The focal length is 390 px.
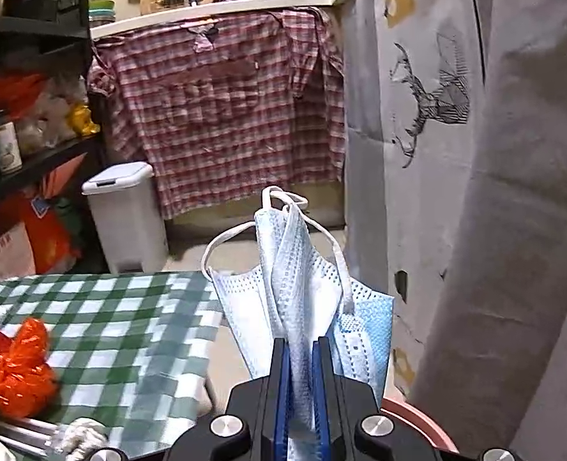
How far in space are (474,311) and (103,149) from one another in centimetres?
126.9

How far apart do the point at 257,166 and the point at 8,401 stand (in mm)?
1074

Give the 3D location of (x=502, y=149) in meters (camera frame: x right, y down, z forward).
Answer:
(0.168, -0.065, 0.266)

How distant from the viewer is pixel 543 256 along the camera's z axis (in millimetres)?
251

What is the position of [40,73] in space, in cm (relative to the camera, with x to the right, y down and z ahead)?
(-67.7, -44.5, 87.7)

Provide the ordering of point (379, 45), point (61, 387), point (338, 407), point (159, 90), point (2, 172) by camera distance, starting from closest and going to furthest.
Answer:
point (338, 407) → point (61, 387) → point (379, 45) → point (2, 172) → point (159, 90)

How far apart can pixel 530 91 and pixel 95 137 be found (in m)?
1.263

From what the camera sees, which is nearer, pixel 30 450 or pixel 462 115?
pixel 30 450

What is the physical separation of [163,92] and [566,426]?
1.282 meters

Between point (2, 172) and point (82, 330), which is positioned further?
point (2, 172)

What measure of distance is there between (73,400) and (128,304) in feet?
0.590

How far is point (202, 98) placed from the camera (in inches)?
46.89

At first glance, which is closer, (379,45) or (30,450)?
(30,450)

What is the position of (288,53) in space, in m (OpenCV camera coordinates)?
(0.013, -0.553, 1.136)

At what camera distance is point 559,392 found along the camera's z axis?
0.759 ft

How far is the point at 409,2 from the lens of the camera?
1.411ft

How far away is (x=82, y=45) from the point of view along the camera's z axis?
1087mm

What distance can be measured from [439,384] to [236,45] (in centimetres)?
111.9

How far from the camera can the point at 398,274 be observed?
64.9cm

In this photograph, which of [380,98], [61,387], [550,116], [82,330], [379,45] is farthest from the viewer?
[380,98]

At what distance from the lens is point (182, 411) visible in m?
0.321

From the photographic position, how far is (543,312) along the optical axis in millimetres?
257

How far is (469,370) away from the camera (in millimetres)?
328
